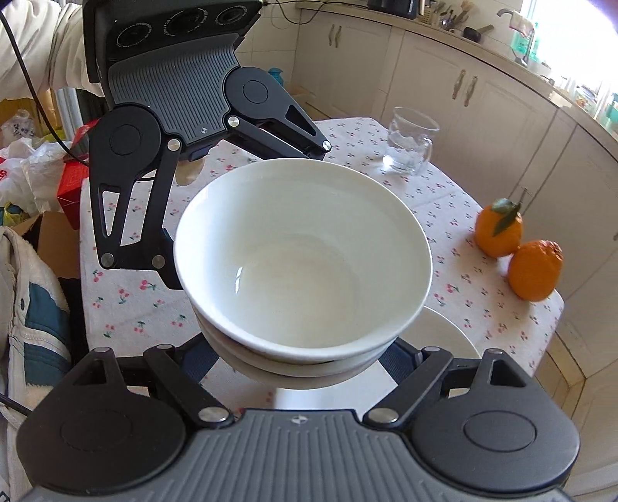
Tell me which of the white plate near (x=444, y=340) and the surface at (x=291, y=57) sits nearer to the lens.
The white plate near (x=444, y=340) is nearer.
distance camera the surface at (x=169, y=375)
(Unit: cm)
Depth: 7.2 centimeters.
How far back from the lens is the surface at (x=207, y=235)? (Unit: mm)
Close to 116 millimeters.
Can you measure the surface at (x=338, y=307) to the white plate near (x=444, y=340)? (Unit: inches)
Around 5.2 inches, point to point.
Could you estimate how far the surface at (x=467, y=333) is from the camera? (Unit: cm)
Looks like 27.4 centimeters.
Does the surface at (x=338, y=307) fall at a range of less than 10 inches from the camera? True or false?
True.
